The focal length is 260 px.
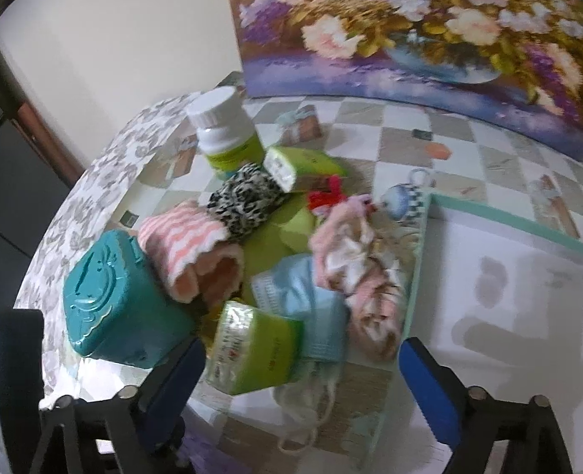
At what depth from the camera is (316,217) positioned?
221 mm

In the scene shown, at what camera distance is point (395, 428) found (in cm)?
12.5

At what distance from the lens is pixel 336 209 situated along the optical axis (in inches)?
6.74

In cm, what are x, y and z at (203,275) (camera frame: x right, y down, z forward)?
(-7.1, 3.0, 20.0)

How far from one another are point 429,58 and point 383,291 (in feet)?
1.074

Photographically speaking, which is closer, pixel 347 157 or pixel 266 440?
pixel 266 440

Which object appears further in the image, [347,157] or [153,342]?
[347,157]

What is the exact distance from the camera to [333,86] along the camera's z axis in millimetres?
346

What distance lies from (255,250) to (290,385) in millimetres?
115

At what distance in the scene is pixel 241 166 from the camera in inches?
9.75

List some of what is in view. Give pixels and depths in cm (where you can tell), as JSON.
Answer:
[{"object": "teal plastic box", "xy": [118, 301], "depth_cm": 12.9}, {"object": "tissue packs", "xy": [253, 347], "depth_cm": 11.9}, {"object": "supplement bottle", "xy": [225, 129], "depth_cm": 21.5}, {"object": "flower painting", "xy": [418, 26]}, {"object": "table", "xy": [380, 135], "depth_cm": 28.2}, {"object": "face mask", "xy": [304, 301], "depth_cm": 17.3}]

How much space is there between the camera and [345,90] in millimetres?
344

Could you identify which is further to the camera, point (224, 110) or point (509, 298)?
point (224, 110)

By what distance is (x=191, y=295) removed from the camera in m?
0.168

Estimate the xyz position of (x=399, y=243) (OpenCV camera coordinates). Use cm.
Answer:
(9.0, 0.4, 20.4)

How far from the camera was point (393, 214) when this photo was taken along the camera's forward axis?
0.220 metres

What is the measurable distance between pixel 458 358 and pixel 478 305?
0.045 metres

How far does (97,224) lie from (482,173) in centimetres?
52.0
